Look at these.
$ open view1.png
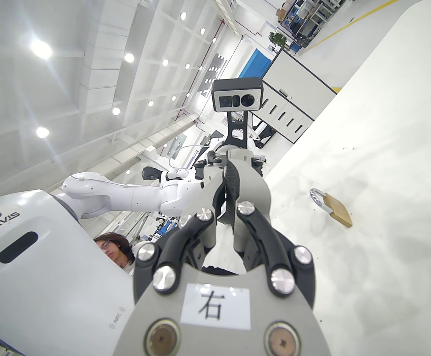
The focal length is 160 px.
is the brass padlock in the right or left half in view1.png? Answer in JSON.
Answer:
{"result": "right"}
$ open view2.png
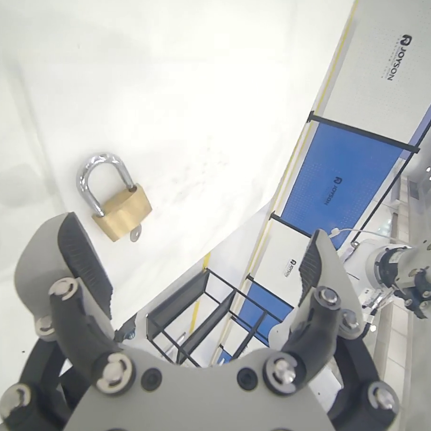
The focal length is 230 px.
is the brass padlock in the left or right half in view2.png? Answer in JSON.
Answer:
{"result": "left"}
